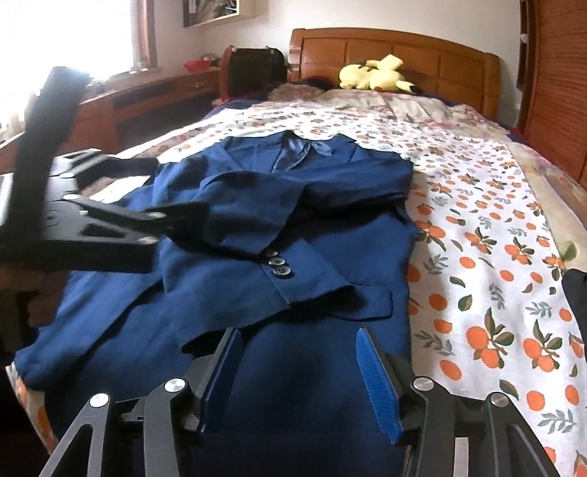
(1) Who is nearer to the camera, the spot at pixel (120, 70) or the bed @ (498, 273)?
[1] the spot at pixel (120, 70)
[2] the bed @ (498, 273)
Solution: 2
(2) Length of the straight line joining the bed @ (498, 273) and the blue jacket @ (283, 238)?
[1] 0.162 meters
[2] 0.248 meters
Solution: 2
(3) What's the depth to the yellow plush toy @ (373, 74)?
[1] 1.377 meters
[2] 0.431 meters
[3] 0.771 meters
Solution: 1
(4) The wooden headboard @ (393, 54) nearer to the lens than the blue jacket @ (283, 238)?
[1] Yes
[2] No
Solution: 2
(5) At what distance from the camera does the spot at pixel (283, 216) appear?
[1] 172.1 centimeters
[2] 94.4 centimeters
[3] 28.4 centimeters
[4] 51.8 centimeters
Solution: 3
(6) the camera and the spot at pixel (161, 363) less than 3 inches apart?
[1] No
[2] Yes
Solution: 1
